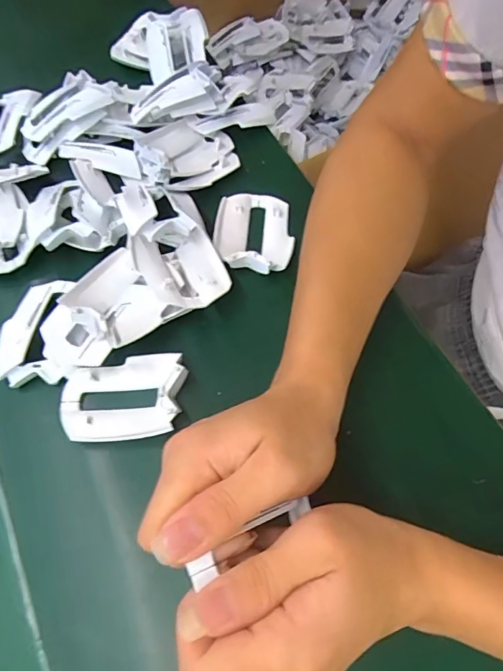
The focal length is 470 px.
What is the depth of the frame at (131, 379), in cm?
30.9
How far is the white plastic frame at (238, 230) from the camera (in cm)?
37.0
